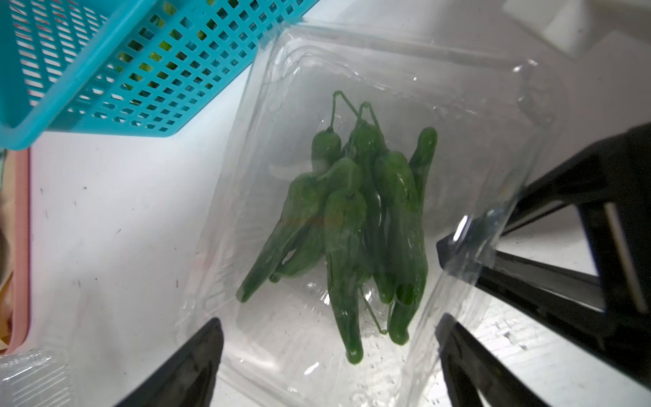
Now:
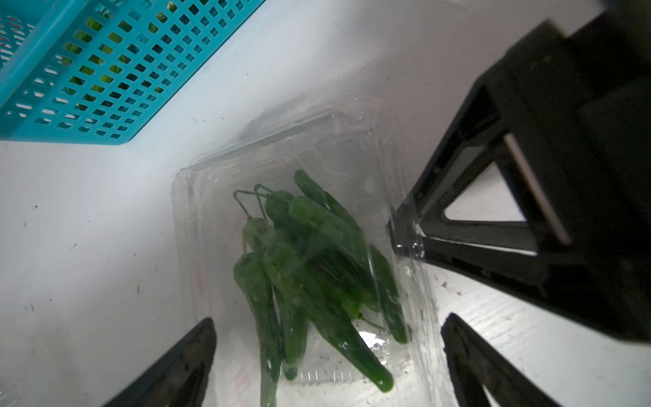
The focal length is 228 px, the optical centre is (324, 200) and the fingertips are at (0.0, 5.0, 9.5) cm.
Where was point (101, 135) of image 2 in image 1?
[151, 128]
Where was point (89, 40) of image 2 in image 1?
[151, 38]
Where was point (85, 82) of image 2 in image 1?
[143, 78]
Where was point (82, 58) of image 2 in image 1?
[142, 55]
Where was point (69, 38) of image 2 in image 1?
[133, 35]
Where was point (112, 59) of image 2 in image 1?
[169, 56]
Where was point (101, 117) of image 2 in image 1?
[152, 112]
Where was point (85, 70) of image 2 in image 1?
[144, 67]
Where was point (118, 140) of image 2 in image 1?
[166, 133]
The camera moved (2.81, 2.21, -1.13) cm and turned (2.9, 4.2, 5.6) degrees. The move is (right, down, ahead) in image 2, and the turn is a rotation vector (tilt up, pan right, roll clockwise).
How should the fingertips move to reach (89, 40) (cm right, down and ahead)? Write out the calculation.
Same point in image 1: (151, 38)
Lens distortion: small
With the camera's turn undone = (151, 38) rotated by (-2.9, -4.2, -5.6) degrees = (114, 64)
Disparity in x = 114 - 89 = 25 px
Pixels from centre = 114 - 324 = -210 px
Depth = (focal length * move right - pixels from centre * move ahead) / disparity = (228 * 2.81 - (-210) * (-1.13)) / 25 = (640.68 - 237.3) / 25 = 403.38 / 25 = 16.1 cm
Right of the camera ≈ -16.7 cm
Down from the camera ≈ -10.5 cm
Offset = (right, down, depth) - fingertips = (-16.7, -10.5, 16.1) - (0.0, 5.0, 9.5) = (-16.7, -15.5, 6.6) cm
Between the fingers? no
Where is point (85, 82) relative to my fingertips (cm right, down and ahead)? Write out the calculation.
Same point in image 1: (143, 78)
Lens distortion: small
With the camera's turn undone = (143, 78) rotated by (-2.9, -4.2, -5.6) degrees = (108, 105)
Disparity in x = 108 - 85 = 23 px
Pixels from centre = 108 - 324 = -216 px
Depth = (focal length * move right - pixels from centre * move ahead) / disparity = (228 * 2.81 - (-216) * (-1.13)) / 23 = (640.68 - 244.08) / 23 = 396.6 / 23 = 17.2 cm
Right of the camera ≈ -18.1 cm
Down from the camera ≈ -8.4 cm
Offset = (right, down, depth) - fingertips = (-18.1, -8.4, 17.2) - (0.0, 5.0, 9.5) = (-18.1, -13.4, 7.7) cm
Between the fingers? no
